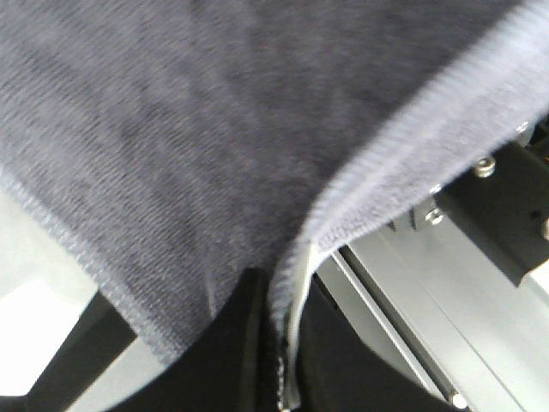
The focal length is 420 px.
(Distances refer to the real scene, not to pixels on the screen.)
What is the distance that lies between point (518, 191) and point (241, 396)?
0.18 metres

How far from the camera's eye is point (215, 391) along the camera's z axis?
0.06 m

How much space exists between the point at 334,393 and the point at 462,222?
6.64 inches

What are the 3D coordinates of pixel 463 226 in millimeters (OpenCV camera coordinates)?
(94, 19, 209)

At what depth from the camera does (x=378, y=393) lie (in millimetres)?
63

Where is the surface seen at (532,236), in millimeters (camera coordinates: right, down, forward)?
(113, 21, 187)

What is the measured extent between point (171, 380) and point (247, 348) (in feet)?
0.05

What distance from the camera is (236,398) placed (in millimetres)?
61

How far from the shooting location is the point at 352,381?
0.218 ft

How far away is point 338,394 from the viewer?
63 millimetres

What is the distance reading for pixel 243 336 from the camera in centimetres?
8.1

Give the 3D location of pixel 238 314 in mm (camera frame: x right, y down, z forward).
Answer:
(-7, 27, 90)

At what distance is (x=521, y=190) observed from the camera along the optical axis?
7.79 inches

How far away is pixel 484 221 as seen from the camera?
19.8cm

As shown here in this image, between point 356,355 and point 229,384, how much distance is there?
0.02 meters

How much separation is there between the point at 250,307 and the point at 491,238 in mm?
146

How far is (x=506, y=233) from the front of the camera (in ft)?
0.63

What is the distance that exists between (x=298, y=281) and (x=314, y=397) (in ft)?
0.11
